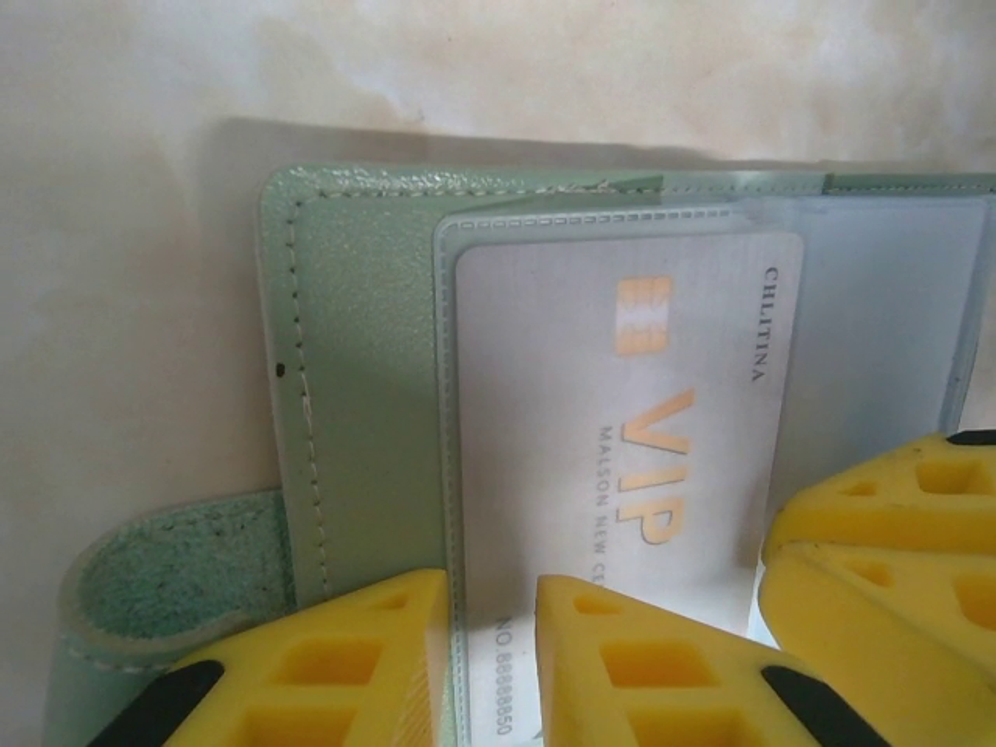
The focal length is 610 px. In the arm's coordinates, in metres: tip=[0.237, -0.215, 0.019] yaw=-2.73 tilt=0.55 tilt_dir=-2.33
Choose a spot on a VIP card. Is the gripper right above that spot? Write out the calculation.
VIP card: at (623, 405)
Going straight down, the gripper lands at: (492, 601)
Offset right in the picture ≈ 0.020 m
Offset up in the picture ≈ 0.029 m
Picture right, in the arm's axes = (cos(yaw), sin(yaw)) = (cos(-2.73), sin(-2.73)) = (-0.916, -0.400)
Picture up, in the arm's axes = (-sin(yaw), cos(yaw)) = (0.400, -0.916)
Move = offset right · picture right + offset up · picture up = 0.020 · (-0.916, -0.400) + 0.029 · (0.400, -0.916) = (-0.007, -0.035) m
Goal = tip + move = (0.237, -0.215) + (-0.007, -0.035) = (0.230, -0.250) m
Length of the move = √((-0.007)² + (-0.035)²) = 0.036 m
Lined up (within 0.02 m)? 0.036 ≥ 0.02, so no
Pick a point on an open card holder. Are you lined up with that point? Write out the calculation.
Open card holder: at (366, 389)
Going straight down, the gripper lands at: (492, 601)
Offset right in the picture ≈ -0.018 m
Offset up in the picture ≈ 0.036 m
Picture right, in the arm's axes = (cos(yaw), sin(yaw)) = (cos(-2.73), sin(-2.73)) = (-0.916, -0.400)
Picture up, in the arm's axes = (-sin(yaw), cos(yaw)) = (0.400, -0.916)
Move = offset right · picture right + offset up · picture up = -0.018 · (-0.916, -0.400) + 0.036 · (0.400, -0.916) = (0.031, -0.026) m
Goal = tip + move = (0.237, -0.215) + (0.031, -0.026) = (0.268, -0.241) m
Length of the move = √(0.031² + (-0.026)²) = 0.040 m
Lined up (within 0.02 m)? 0.040 ≥ 0.02, so no
